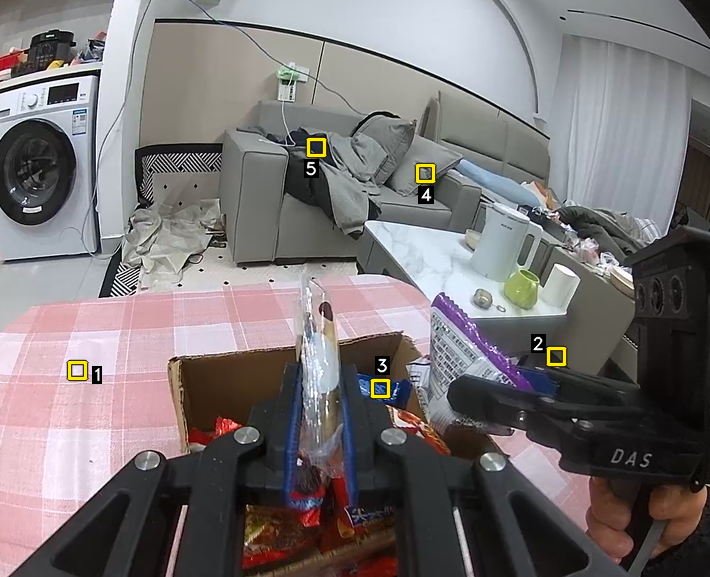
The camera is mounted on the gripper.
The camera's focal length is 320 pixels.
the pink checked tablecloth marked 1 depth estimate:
0.31 metres
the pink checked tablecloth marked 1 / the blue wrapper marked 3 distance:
0.40 metres
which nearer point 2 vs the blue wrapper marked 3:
the blue wrapper marked 3
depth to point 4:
2.03 metres
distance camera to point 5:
1.80 metres
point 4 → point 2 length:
1.38 metres
